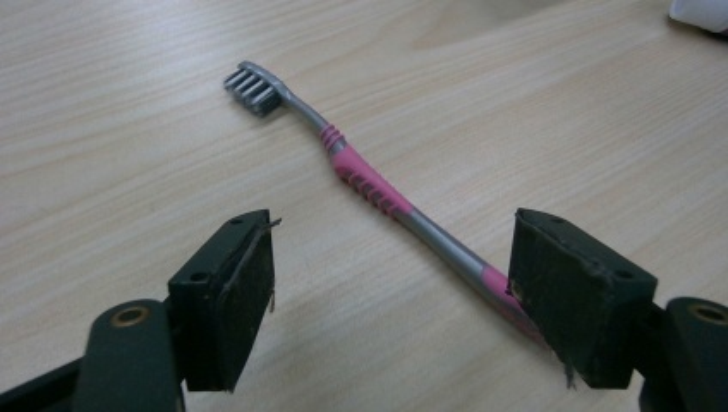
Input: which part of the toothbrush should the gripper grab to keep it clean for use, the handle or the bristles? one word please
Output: handle
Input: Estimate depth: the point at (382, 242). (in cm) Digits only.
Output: 13.6
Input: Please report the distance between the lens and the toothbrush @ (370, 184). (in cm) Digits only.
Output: 14.2
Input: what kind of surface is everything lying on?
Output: a light wood-grain tabletop
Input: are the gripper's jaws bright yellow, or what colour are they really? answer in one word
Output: black
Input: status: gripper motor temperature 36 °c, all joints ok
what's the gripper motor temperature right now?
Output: 36 °c
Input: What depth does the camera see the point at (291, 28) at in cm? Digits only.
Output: 19.2
